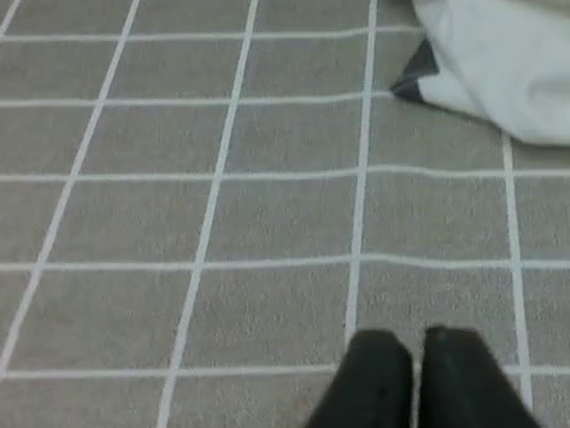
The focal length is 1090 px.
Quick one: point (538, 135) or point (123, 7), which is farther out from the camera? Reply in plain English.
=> Point (123, 7) lies farther out.
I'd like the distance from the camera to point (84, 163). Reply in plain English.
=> Close to 35.7 cm.
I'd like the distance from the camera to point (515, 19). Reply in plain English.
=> That's 33.6 cm.
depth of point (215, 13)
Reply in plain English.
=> That's 40.9 cm.
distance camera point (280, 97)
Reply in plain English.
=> I'd estimate 37.2 cm.
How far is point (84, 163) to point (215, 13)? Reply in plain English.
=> Around 8.7 cm, point to point.
